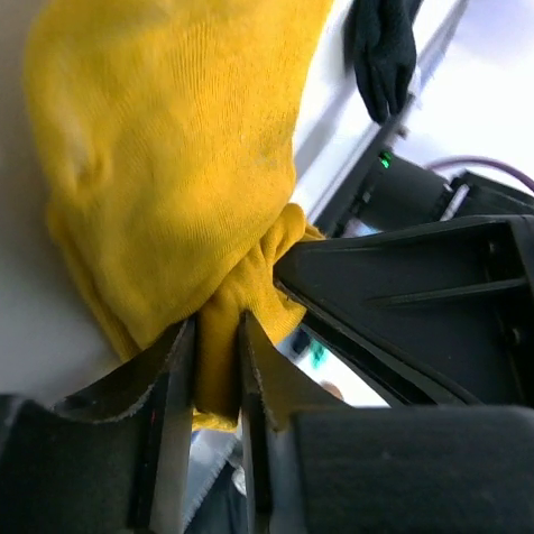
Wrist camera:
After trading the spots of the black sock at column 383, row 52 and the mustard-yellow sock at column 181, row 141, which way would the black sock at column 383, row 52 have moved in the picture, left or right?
left

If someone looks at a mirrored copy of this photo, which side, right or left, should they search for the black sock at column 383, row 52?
left

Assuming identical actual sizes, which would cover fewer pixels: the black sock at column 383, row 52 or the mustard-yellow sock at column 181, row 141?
the black sock

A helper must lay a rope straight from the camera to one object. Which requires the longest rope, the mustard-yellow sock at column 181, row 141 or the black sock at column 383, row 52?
the black sock

